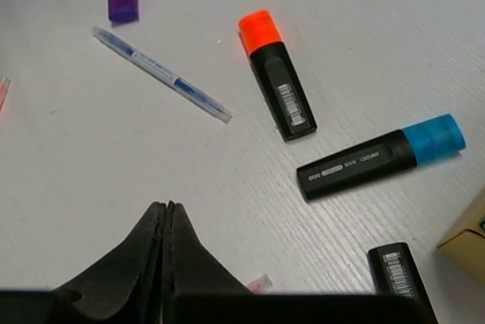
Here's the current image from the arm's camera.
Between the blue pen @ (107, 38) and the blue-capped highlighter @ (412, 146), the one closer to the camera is the blue-capped highlighter.
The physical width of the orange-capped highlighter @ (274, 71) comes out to 2.7 cm.
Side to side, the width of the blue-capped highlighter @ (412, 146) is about 2.4 cm.
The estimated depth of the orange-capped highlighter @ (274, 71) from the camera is 33.2 cm.
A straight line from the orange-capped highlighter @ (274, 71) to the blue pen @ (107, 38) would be 15.4 cm long.
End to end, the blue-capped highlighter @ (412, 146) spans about 10.4 cm.
